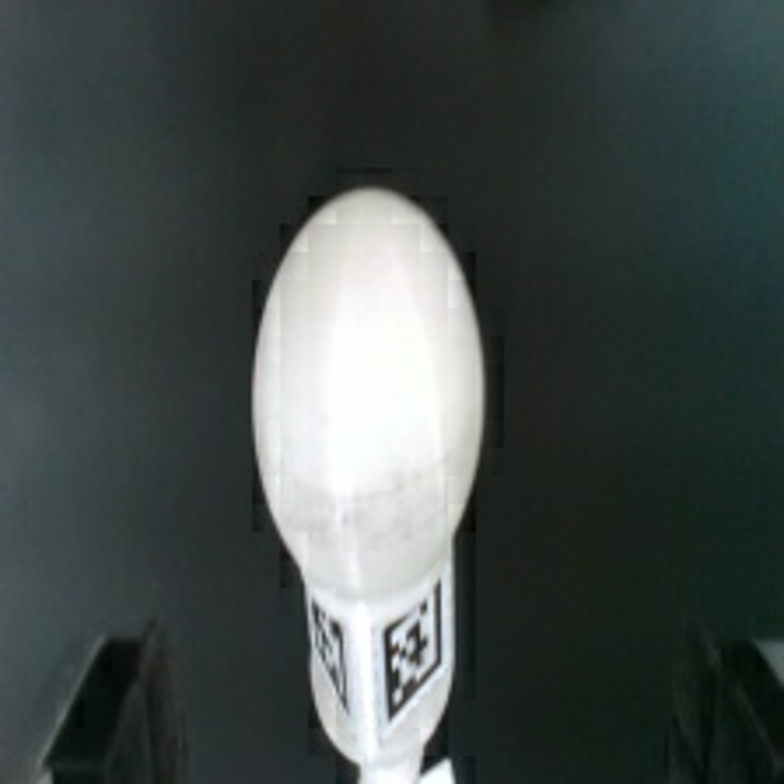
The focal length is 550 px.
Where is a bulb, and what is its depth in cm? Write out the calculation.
Location: (369, 351)
Opposite edges: (264, 486), (470, 486)
Span in the image = 470 - 264 = 206 px
Real span ≈ 5.1 cm
Depth = focal length * real span / span in the image = 550 * 5.1 / 206 = 13.6 cm
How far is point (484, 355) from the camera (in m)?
0.192
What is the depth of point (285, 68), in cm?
15.5
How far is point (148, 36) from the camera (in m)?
0.144
